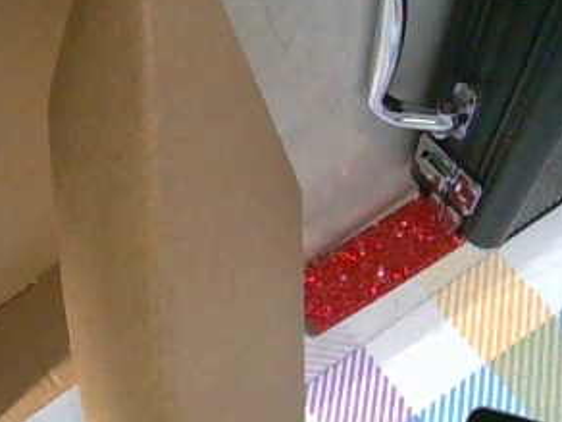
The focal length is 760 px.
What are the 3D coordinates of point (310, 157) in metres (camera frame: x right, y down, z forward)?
(0.013, -0.025, 0.357)

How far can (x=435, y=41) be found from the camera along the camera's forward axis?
335 mm

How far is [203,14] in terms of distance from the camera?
0.378ft

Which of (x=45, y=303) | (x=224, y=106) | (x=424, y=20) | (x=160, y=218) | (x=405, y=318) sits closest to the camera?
(x=160, y=218)

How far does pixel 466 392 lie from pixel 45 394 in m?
0.611

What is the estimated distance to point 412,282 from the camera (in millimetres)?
676

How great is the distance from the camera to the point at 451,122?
33.8 cm

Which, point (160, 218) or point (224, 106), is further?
point (224, 106)

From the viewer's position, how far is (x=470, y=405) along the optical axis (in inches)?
31.60

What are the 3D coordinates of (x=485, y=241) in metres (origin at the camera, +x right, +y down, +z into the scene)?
(0.103, 0.016, 0.406)

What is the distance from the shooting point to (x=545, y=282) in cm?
84.0

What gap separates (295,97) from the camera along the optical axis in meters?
0.304

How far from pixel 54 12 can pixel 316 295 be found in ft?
1.054

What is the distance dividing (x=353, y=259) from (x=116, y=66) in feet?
1.220

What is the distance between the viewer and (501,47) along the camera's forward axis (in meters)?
0.299

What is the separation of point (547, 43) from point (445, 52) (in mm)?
67

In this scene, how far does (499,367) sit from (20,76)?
0.729 metres

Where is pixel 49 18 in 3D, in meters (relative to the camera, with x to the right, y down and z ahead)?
(-0.049, -0.041, 0.156)

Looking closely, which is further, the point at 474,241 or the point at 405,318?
the point at 405,318

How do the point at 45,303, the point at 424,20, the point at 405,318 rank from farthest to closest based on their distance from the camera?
the point at 405,318
the point at 424,20
the point at 45,303

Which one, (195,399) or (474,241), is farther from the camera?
(474,241)

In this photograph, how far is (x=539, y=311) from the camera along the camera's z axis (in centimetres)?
83.0

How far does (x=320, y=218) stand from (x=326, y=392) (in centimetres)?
43.9
